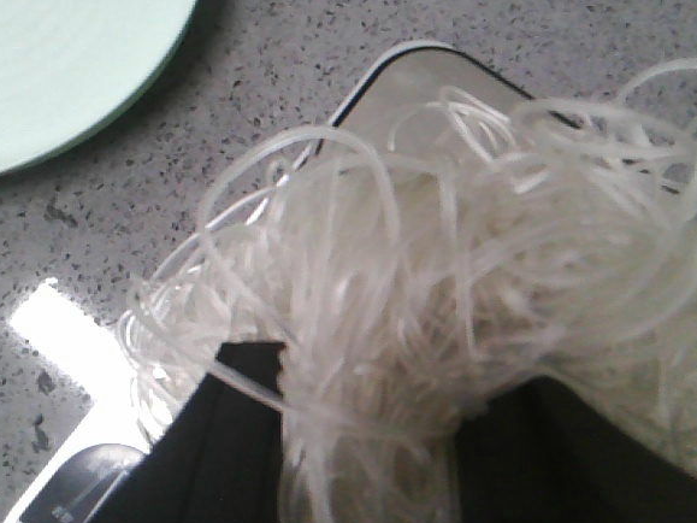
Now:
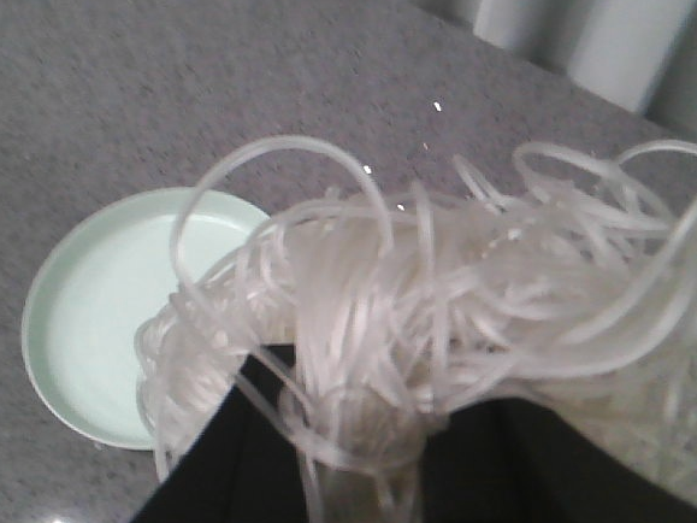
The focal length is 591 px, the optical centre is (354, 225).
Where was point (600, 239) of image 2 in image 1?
moved
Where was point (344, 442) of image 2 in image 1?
moved
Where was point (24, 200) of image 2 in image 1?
out of view
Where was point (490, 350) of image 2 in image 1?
moved
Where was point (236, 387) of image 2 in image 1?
on the gripper
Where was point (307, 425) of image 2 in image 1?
moved
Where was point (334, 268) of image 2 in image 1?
moved
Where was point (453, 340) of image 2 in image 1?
moved
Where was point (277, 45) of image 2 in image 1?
out of view
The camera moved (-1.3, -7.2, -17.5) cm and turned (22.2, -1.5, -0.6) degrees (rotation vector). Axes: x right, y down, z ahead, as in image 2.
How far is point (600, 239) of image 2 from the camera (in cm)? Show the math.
Match in image 1: it moved, so can't triangulate
Depth by eye ~ 12.6 cm
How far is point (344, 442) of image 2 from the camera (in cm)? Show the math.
Match in image 1: it moved, so can't triangulate
Depth by eye ~ 9.2 cm
